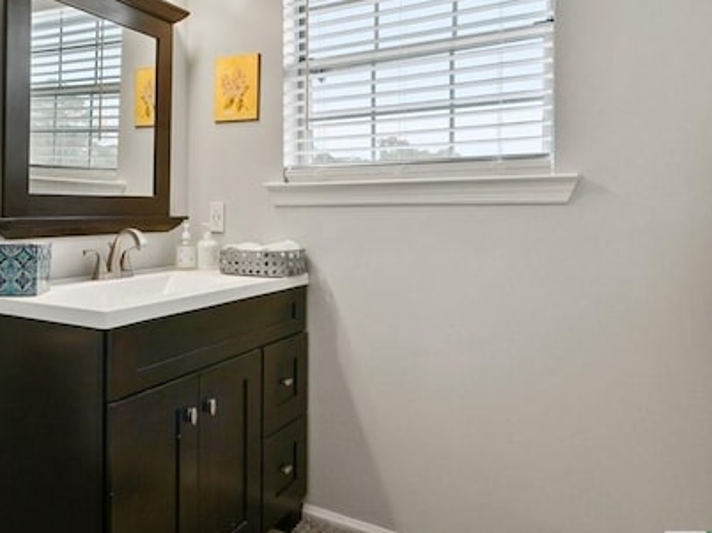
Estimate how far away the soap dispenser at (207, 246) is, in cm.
225.2
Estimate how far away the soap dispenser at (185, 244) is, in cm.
227.1
